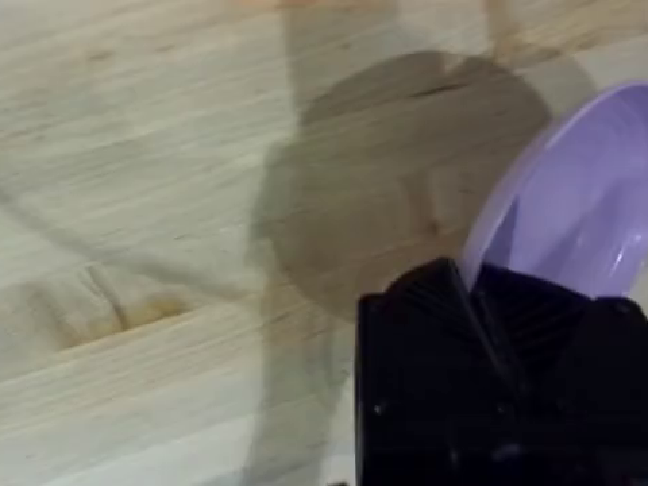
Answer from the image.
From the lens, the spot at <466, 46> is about 0.273 m away.
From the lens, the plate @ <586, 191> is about 0.221 m away.
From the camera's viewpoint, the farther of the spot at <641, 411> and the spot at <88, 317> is the spot at <88, 317>.
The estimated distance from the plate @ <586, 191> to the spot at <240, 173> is 0.176 m.
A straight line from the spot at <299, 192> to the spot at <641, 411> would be 0.205 m long.
